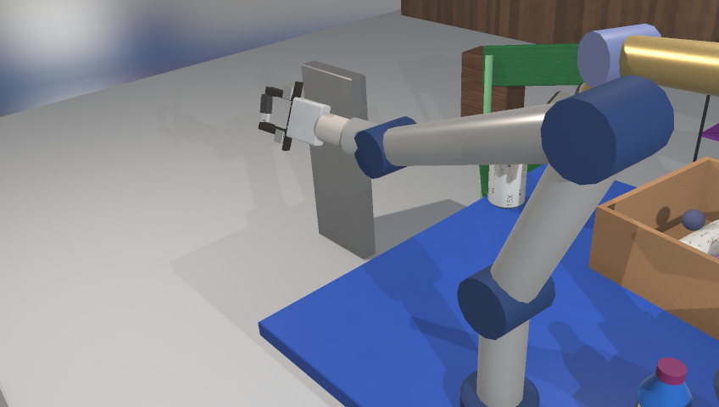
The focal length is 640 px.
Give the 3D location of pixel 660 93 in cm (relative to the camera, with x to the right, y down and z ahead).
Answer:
(25.6, -9.3, 54.4)

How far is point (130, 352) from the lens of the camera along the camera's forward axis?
2267mm

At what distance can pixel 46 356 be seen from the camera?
2.275 metres

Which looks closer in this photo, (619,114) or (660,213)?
(619,114)

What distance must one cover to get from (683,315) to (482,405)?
1.252 ft

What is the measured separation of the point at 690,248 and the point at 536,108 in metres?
0.457

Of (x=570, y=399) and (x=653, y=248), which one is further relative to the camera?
(x=653, y=248)

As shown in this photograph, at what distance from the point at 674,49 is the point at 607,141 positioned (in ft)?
0.845

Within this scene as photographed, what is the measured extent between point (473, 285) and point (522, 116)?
0.201 meters

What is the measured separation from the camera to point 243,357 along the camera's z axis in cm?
220.9

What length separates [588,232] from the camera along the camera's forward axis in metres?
1.198

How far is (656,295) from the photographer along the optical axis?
0.997 m

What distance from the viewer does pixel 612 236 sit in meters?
1.036

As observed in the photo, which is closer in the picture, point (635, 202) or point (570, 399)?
point (570, 399)

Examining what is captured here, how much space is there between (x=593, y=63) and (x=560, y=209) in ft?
0.946

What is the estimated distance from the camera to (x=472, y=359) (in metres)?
0.924

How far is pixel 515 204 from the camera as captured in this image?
4.221 ft

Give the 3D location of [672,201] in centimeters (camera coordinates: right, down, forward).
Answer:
(56.3, -0.4, 115.4)

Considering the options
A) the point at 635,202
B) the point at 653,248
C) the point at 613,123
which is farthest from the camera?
the point at 635,202

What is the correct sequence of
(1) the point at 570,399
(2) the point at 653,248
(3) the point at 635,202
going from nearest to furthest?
(1) the point at 570,399, (2) the point at 653,248, (3) the point at 635,202

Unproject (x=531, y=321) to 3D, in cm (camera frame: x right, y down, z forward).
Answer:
(26.4, 18.2, 98.9)

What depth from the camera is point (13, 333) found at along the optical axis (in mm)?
2398

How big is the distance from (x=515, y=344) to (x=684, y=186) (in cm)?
60.8
